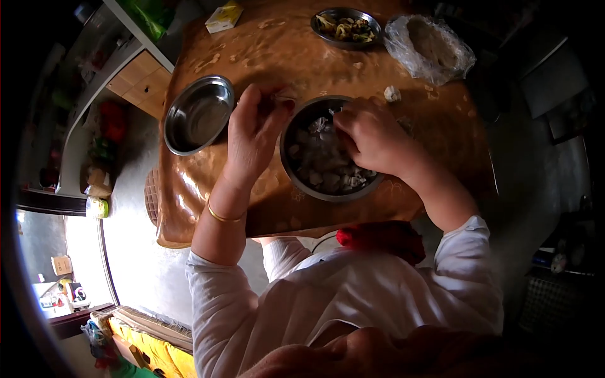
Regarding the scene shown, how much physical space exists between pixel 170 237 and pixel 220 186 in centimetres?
25.6

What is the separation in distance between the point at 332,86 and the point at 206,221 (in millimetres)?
332

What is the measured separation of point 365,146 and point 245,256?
1.053 meters

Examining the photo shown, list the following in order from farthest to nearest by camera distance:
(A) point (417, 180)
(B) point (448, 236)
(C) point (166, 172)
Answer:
(C) point (166, 172)
(B) point (448, 236)
(A) point (417, 180)

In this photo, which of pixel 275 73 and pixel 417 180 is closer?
pixel 417 180

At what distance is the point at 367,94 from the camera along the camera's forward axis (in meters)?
0.342

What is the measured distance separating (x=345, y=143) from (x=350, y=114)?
5.1 centimetres

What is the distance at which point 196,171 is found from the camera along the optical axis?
349 mm

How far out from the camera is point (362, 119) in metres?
0.230

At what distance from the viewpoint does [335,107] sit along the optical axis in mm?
310

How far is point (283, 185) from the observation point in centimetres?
33.6

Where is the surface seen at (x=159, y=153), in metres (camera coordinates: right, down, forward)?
(-0.385, -0.089, 0.368)

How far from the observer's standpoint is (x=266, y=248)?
1.928 feet

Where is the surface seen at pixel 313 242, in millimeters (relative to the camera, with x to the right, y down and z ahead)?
(0, 298, 1053)

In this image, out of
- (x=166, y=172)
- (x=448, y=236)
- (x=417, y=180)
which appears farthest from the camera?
(x=166, y=172)

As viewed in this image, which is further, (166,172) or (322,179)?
(166,172)

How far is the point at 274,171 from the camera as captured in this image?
338 mm

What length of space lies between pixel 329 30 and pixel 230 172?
1.275ft

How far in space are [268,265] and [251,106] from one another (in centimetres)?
49.6

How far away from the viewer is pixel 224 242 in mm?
263

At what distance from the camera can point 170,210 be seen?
0.345 m

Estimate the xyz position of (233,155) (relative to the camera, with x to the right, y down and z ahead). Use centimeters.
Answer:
(-8.9, -3.8, 20.4)

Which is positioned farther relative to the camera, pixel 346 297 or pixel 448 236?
pixel 448 236
